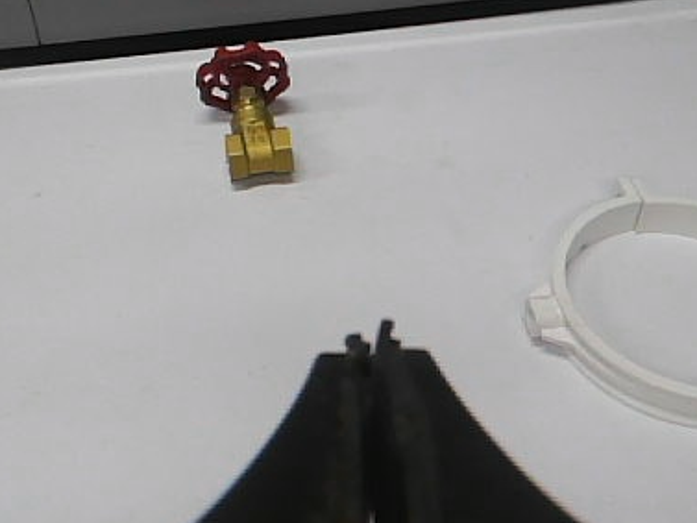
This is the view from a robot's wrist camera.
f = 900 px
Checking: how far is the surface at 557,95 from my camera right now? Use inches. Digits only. 21.2
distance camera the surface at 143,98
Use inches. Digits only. 21.0
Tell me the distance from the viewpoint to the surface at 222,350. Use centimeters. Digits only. 40.7
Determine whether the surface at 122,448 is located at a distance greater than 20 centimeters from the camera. yes
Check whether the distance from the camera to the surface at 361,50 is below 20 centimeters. no
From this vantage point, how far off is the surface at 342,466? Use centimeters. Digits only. 9.2
